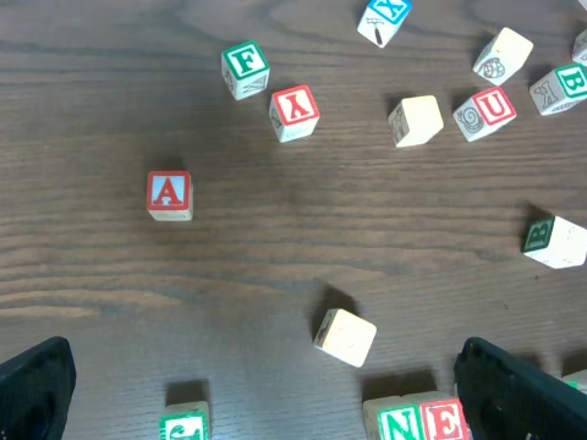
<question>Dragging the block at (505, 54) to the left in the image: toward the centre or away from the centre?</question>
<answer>Toward the centre.</answer>
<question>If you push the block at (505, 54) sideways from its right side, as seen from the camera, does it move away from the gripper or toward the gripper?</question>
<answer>Toward the gripper.</answer>
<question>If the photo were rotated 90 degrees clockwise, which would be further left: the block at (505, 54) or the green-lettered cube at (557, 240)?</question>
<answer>The green-lettered cube.</answer>
